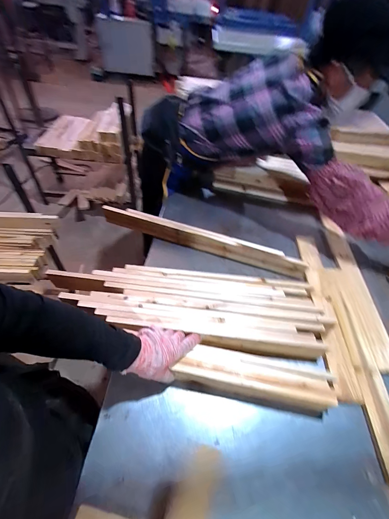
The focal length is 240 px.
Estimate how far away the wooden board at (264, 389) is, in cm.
49.6
